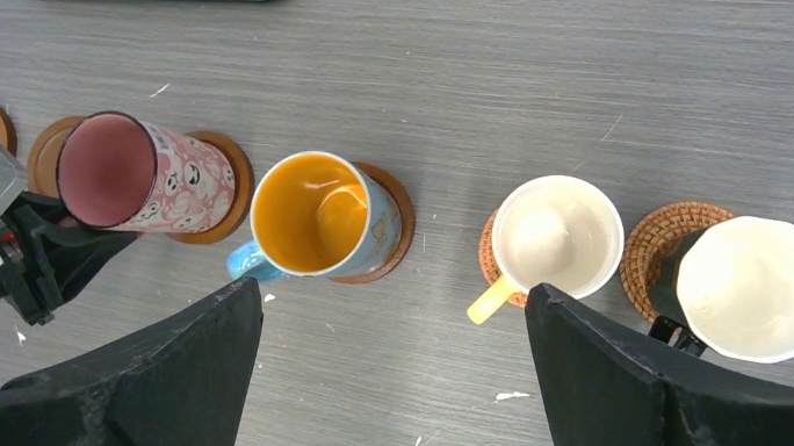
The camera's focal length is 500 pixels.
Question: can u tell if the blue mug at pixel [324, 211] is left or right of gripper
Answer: left

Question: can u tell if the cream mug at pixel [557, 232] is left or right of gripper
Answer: right

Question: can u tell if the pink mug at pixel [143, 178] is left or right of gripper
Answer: left

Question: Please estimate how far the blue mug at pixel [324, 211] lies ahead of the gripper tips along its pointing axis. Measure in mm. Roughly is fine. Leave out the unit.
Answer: 214

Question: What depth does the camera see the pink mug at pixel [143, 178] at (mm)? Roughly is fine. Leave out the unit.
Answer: 358

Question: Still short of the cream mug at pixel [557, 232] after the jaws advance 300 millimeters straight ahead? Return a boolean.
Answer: False

